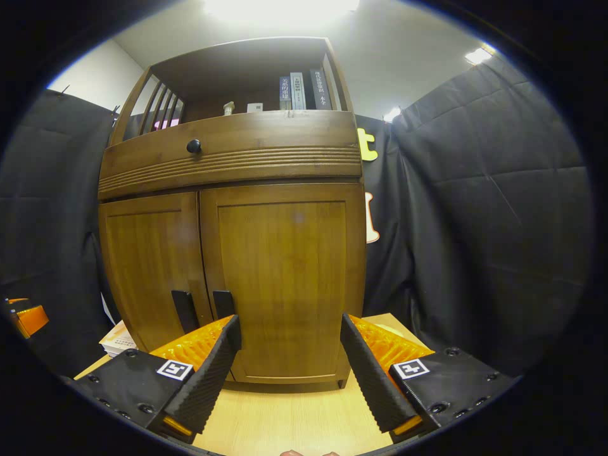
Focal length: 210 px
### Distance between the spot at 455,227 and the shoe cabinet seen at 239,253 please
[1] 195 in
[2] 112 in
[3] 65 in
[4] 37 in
[4] 37 in

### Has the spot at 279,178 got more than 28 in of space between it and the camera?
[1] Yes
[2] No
[2] No

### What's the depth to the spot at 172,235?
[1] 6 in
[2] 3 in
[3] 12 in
[3] 12 in

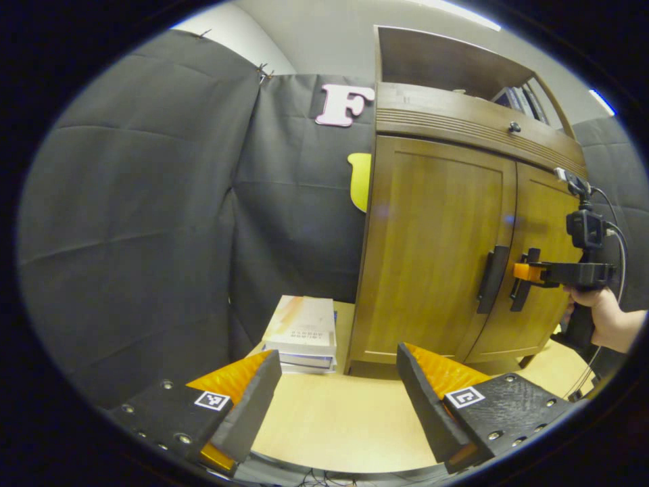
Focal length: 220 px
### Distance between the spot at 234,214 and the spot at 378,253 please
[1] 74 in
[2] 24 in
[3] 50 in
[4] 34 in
[4] 34 in

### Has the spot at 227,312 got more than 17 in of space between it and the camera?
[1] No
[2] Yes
[2] Yes

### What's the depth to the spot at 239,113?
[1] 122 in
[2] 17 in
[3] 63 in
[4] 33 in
[4] 33 in

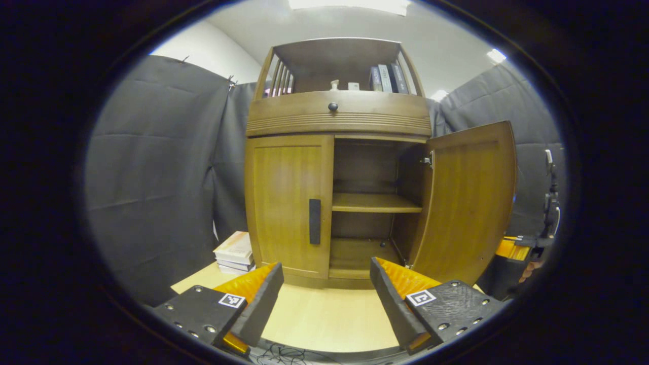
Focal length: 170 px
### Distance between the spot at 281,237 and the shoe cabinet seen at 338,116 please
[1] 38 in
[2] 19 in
[2] 19 in

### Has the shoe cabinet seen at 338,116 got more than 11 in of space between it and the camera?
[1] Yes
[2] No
[1] Yes

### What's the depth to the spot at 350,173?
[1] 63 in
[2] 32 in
[2] 32 in

